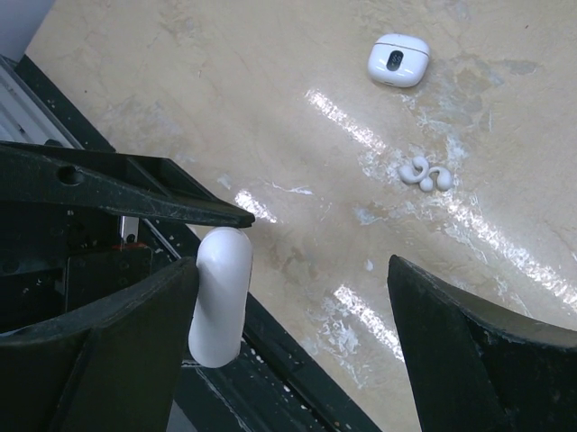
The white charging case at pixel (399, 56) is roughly 5.2 centimetres across.
